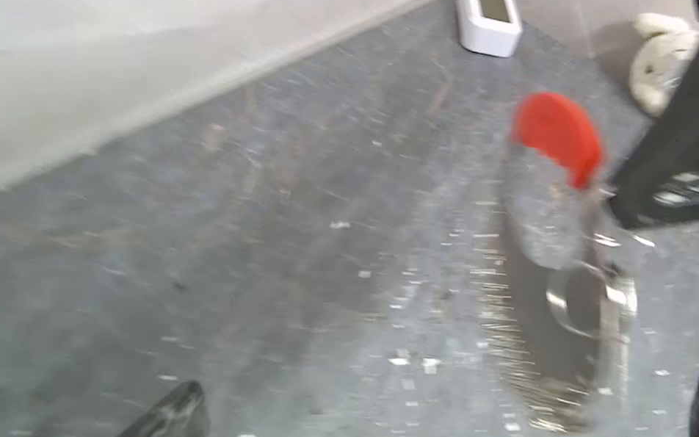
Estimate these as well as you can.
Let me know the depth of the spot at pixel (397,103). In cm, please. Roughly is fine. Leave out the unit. 59
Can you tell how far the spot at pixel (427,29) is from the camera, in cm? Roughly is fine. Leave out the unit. 69
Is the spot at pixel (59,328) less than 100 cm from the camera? Yes
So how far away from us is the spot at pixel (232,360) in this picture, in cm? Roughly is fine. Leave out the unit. 41
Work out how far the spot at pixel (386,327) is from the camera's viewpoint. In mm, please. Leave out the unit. 422
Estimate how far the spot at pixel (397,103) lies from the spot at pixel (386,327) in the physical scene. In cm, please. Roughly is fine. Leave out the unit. 27
